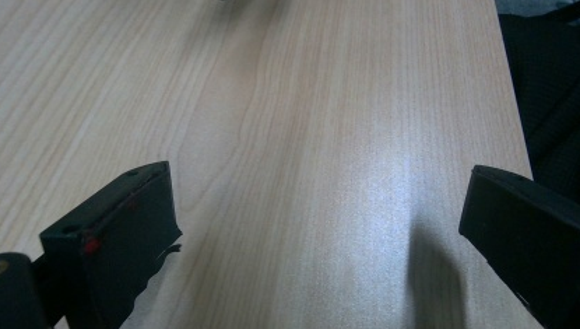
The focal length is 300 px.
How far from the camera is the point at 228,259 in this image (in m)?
0.101

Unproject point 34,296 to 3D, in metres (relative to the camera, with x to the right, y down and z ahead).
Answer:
(-0.042, 0.021, 0.049)

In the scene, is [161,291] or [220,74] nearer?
[161,291]

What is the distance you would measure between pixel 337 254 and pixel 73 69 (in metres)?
0.144

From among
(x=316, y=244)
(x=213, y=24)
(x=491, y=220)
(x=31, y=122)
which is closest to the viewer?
(x=491, y=220)

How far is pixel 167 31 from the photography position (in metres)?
0.153

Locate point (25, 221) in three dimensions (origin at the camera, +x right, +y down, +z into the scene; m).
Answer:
(-0.094, 0.020, 0.107)

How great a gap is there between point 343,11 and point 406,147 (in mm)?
85

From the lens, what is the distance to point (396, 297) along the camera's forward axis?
96 mm

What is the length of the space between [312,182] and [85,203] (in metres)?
0.072

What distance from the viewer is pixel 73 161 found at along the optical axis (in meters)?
0.118

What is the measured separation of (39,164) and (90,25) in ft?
0.263

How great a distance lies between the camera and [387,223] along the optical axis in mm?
107

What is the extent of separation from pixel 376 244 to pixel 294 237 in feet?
0.093

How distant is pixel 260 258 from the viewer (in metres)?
0.101

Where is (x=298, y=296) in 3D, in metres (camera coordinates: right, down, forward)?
(0.003, 0.042, 0.096)

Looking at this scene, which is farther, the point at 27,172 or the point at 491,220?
the point at 27,172

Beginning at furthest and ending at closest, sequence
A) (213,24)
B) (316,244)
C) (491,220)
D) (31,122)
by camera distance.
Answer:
(213,24)
(31,122)
(316,244)
(491,220)

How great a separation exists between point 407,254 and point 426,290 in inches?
0.48

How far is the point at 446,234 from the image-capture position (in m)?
0.105

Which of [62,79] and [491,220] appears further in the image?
[62,79]

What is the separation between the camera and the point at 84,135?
124 mm

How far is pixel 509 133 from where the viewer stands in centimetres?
12.5
